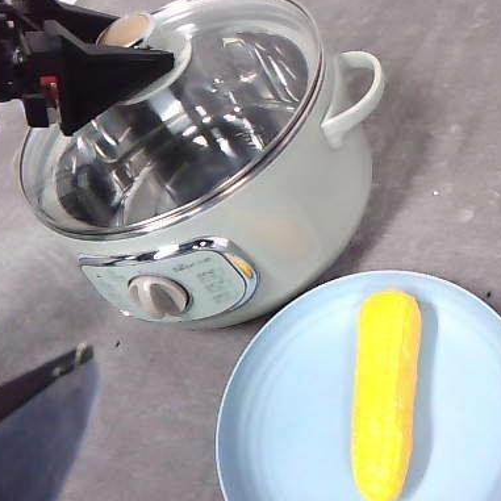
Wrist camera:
Suppose the corn slid a tiny bit left within the picture. Would its on-screen distance from the lid grow?
A) no
B) yes
A) no
If you read the image row by row starting at the bottom edge, which of the corn or the lid comes up first?
A) the lid
B) the corn
B) the corn
When swapping the corn and the lid, which object travels toward the right of the frame: the corn or the lid?
A) the lid
B) the corn
A) the lid
With y measured upward from the image's bottom edge, which of the lid or the corn comes first when sorting by y descending?
A) the lid
B) the corn
A) the lid
